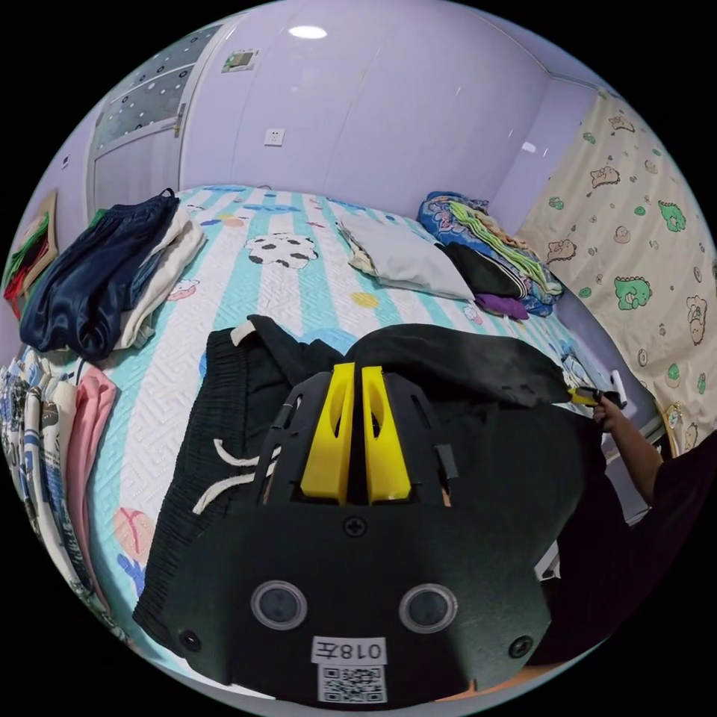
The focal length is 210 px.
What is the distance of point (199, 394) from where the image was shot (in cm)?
19.2

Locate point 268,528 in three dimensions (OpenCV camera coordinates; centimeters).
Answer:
(-2.5, 4.5, 4.4)

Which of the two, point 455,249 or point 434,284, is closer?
point 434,284

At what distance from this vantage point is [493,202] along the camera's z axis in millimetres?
1240

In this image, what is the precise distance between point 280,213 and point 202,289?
0.576 meters

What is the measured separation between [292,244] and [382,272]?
25.7 centimetres

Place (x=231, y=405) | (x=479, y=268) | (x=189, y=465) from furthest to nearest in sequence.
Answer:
(x=479, y=268), (x=231, y=405), (x=189, y=465)

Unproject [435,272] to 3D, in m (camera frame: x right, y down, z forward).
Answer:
(0.210, -0.253, 0.530)

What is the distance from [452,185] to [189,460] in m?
1.944

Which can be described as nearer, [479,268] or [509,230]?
[479,268]

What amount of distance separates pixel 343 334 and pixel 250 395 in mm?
189

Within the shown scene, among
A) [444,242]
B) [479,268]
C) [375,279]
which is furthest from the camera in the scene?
[444,242]

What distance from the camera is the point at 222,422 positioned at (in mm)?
177

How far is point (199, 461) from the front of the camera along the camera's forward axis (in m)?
0.146

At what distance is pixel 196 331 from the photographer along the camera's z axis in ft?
0.829

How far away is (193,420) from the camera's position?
16.8 centimetres

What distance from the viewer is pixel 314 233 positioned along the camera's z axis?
58.7 centimetres

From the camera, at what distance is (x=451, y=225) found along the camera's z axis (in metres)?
1.065

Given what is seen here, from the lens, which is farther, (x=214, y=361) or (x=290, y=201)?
(x=290, y=201)

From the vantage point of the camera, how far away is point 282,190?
0.976 metres

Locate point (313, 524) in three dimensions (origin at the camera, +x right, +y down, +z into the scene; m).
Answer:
(-0.013, 0.043, 0.047)

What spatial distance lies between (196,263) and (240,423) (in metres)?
0.398

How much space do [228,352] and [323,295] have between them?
23.6cm
